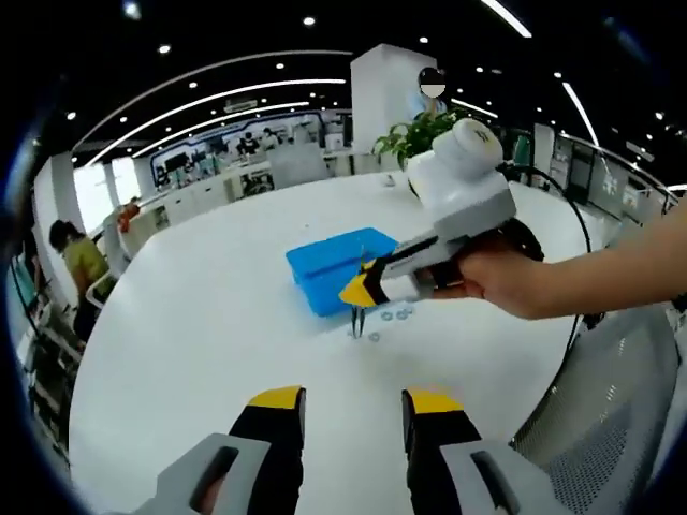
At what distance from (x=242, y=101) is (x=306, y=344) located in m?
5.615

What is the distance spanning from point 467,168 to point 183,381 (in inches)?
14.69

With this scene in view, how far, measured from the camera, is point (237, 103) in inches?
133.75

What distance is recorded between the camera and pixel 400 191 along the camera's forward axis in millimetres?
830

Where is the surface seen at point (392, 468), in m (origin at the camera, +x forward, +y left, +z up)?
(0.146, -0.032, -0.168)

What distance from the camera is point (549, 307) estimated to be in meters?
0.128

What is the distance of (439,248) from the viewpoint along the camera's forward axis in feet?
0.510

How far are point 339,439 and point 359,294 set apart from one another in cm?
14.2

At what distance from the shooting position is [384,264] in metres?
0.220

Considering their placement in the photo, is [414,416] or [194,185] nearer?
[414,416]

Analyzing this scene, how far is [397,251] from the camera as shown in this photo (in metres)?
0.223

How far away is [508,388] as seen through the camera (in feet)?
0.628

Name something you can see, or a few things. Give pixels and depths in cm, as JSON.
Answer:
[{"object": "washers", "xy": [400, 313], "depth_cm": 30.5}, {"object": "potted plant", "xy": [424, 135], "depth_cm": 58.8}]

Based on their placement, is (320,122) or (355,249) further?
(320,122)

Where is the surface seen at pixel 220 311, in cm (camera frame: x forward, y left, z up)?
(32.3, 22.3, -5.6)

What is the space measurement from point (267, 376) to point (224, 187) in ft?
8.553

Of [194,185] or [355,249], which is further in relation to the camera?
[194,185]

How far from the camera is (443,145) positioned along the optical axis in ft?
0.397
